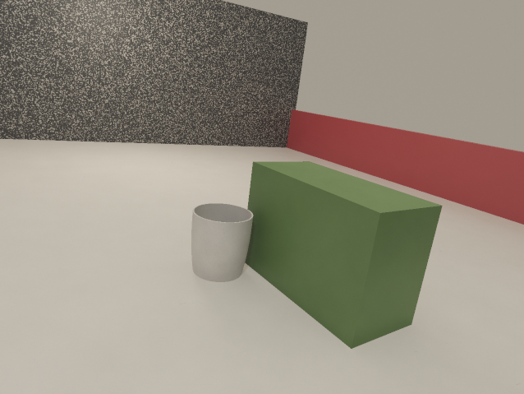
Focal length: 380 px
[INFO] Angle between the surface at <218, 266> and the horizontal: 84°
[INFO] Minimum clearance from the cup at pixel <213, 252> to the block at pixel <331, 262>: 0.006 meters
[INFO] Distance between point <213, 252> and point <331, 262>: 0.105 meters
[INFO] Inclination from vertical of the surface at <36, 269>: 90°
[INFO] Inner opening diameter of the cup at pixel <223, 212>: 0.052 meters
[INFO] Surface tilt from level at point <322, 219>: 90°
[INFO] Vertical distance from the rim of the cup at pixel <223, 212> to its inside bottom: 0.052 meters
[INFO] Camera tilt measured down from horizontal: 16°
